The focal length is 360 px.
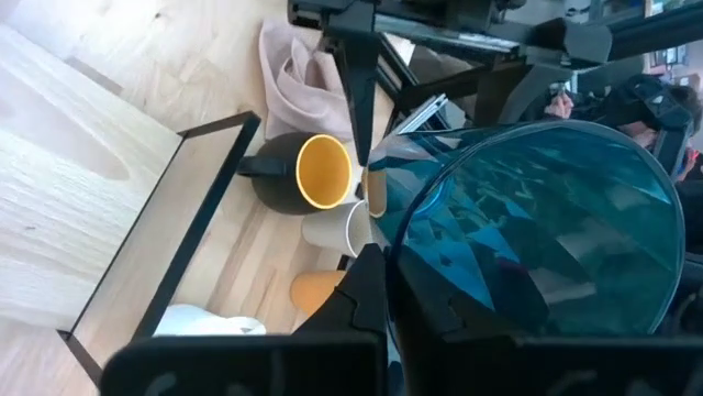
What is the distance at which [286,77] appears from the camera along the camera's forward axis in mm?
439

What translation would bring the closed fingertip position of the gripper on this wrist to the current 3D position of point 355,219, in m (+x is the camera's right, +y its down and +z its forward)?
(-0.009, 0.007, 0.399)

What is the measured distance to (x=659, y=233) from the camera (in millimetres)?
116

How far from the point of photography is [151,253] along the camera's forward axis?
0.379m

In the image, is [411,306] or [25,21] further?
[25,21]

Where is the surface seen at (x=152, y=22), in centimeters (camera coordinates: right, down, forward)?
(-21.8, -19.3, 37.9)

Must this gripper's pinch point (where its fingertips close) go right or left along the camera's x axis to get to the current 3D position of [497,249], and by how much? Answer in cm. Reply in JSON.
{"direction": "right", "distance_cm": 4.7}

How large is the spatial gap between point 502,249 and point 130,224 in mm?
321

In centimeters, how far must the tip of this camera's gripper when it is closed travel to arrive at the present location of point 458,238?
4.6

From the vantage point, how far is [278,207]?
437 mm

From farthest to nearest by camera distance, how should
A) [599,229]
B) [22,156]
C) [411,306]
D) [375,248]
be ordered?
[22,156] > [599,229] > [375,248] > [411,306]

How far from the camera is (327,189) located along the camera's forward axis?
453mm

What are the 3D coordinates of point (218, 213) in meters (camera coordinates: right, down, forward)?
(-0.166, 0.015, 0.432)

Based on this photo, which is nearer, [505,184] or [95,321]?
[505,184]

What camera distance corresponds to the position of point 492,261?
141 millimetres

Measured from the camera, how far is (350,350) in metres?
0.035

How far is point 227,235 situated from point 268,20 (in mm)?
289

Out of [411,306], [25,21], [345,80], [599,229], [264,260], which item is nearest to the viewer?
[411,306]

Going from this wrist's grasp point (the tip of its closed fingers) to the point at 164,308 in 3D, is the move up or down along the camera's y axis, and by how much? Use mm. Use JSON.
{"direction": "down", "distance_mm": 48}

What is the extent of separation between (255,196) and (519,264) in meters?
0.386

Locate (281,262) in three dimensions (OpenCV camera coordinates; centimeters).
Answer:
(-10.2, 8.6, 50.0)

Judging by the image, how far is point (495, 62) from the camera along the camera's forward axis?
0.729 feet

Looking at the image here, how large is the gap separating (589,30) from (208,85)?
15.15 inches

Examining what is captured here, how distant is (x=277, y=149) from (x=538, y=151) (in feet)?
1.073

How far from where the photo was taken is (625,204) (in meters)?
0.121

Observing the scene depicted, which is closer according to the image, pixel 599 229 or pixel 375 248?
pixel 375 248

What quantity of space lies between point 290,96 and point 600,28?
13.17 inches
